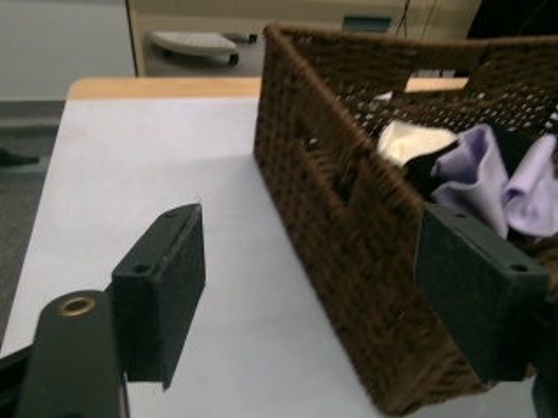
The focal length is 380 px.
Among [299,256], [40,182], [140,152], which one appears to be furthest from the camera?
[40,182]

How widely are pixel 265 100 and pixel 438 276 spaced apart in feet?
0.846

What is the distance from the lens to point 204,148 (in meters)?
0.375

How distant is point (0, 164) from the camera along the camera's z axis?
1177 millimetres

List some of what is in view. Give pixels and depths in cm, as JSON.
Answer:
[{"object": "lilac cloth", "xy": [504, 178], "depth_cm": 29.7}, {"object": "basket", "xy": [339, 218], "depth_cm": 22.0}]

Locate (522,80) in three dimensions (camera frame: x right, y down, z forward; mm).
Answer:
(264, -140, 413)

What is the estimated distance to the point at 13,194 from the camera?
112.5cm

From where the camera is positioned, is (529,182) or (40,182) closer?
(529,182)

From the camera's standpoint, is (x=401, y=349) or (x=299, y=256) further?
(x=299, y=256)

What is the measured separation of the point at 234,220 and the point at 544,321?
25.5 centimetres

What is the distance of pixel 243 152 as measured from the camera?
37.7 centimetres

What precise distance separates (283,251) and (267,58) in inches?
6.04

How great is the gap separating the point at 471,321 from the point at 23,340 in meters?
0.242

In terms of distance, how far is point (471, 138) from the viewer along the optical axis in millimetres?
293

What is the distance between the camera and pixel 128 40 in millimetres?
1314

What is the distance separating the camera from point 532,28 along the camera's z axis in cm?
128.8

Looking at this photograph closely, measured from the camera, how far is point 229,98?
45.3 centimetres

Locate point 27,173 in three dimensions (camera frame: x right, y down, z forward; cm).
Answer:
(-81.1, -11.5, 119.6)
